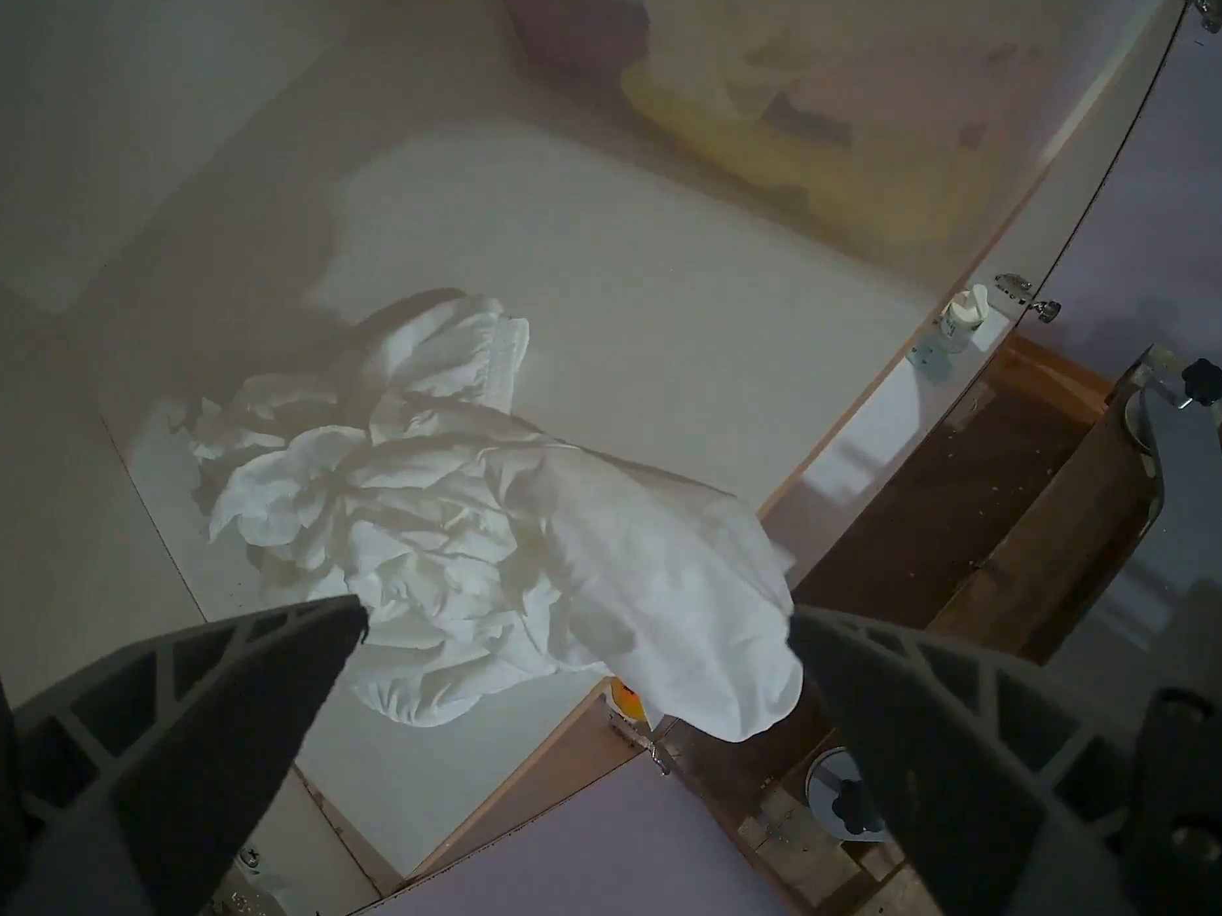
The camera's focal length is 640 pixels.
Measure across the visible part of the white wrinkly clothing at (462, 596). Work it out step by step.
Physical size ~ 15.0 cm
Edge pixels: (371, 707), (585, 450)
Apparent size = sqrt((585 - 371)**2 + (707 - 450)**2) = 334 px
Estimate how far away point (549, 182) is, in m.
0.388
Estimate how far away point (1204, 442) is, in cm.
67.7
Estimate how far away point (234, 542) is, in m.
0.354
